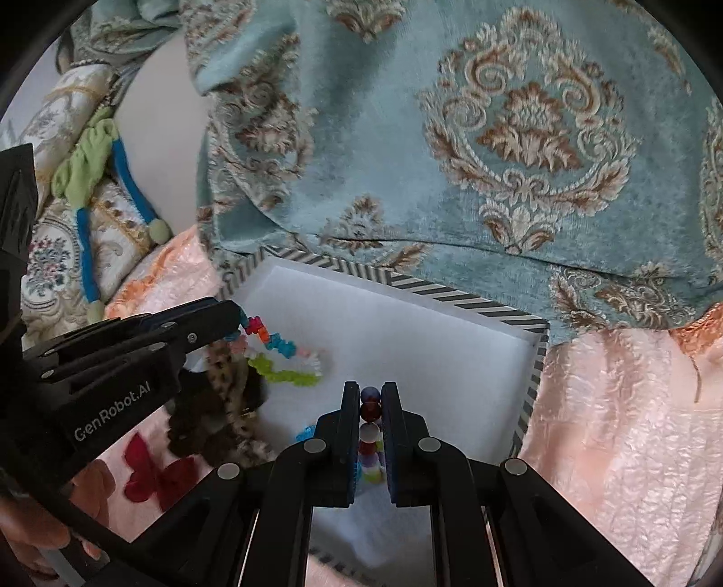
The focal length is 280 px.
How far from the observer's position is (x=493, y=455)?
0.564 ft

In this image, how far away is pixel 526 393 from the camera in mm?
178

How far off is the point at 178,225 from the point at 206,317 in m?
0.689

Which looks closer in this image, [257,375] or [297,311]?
[257,375]

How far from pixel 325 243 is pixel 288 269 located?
0.057m

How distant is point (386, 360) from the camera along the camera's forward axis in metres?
0.240

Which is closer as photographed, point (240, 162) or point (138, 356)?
point (138, 356)

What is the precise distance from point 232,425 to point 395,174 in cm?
28.2

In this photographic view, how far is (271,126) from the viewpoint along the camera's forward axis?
0.949 feet

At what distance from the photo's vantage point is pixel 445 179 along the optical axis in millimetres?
237

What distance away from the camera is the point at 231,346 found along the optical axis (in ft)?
0.681

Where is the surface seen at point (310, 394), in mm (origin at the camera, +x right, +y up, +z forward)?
(-47, -65, 237)

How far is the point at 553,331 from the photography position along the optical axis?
20.7 centimetres

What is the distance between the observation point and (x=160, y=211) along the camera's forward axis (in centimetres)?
58.0

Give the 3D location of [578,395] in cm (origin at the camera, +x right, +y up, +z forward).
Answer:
(16.5, -5.7, 16.2)

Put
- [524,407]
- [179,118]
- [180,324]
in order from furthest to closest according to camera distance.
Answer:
1. [179,118]
2. [524,407]
3. [180,324]

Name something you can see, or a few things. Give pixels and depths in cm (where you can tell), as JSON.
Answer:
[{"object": "tray", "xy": [533, 361], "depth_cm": 18.9}, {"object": "round-bead bracelet", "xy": [369, 434]}, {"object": "bows", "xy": [217, 407], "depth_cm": 19.9}, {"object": "star-bead bracelet", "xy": [280, 357]}]

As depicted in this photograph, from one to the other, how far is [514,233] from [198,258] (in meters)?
0.481
